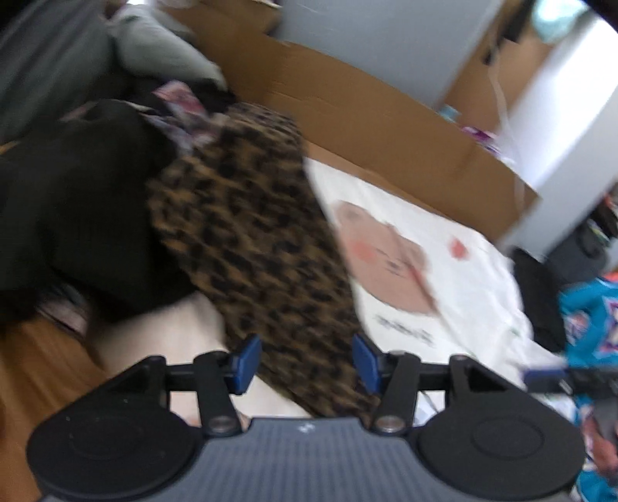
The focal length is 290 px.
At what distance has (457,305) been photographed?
0.472 metres

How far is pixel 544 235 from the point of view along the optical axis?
56.8cm

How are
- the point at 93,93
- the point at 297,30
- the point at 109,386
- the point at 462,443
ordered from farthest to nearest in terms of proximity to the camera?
1. the point at 297,30
2. the point at 93,93
3. the point at 109,386
4. the point at 462,443

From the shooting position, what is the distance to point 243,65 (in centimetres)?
50.8

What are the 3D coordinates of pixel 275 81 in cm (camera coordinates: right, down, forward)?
(-7.2, -43.8, 54.8)

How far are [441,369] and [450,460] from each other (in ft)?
0.160

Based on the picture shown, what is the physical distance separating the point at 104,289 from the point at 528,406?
282 millimetres

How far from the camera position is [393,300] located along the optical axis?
0.416 metres

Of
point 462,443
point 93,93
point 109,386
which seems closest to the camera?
point 462,443

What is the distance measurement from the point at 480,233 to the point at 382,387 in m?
0.721

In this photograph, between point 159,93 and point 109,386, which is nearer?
point 109,386

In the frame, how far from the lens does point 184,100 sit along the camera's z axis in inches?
13.06

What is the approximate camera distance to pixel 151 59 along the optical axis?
281mm

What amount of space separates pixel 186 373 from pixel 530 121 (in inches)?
35.92

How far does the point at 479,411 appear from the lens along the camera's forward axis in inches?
2.16

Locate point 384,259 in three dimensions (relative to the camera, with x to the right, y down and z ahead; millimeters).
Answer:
(127, -21, 458)

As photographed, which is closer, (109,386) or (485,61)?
(109,386)

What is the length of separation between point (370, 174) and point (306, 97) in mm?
240

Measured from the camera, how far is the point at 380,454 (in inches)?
1.86

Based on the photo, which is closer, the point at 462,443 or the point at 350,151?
the point at 462,443

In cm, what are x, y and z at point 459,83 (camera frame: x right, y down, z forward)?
(43.9, -54.3, 59.7)

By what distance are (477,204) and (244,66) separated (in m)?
0.647

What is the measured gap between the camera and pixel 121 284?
0.707ft
